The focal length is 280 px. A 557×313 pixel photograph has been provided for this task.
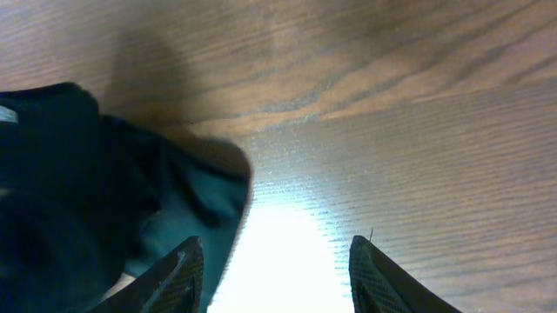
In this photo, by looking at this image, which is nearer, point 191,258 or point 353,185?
point 191,258

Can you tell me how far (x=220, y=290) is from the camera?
0.286 meters

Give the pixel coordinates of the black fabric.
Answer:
(78, 174)

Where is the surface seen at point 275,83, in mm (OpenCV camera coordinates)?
(0, -64, 253)

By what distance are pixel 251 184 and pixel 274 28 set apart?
0.469 feet

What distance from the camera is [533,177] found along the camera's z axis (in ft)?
0.705

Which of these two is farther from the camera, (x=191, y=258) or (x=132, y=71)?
(x=132, y=71)

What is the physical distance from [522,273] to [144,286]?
28.5 cm

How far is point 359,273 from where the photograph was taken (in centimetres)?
8.6

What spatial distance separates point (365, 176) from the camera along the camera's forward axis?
9.58 inches

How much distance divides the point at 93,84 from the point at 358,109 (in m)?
0.271

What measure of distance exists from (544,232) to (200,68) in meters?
0.317

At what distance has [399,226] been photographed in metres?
0.241

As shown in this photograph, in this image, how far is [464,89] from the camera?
21.9 cm

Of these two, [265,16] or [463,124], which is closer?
[463,124]

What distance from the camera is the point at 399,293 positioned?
0.061 m

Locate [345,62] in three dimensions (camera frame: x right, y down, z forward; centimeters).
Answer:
(5.8, -7.9, 23.8)

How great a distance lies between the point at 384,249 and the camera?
0.246 meters
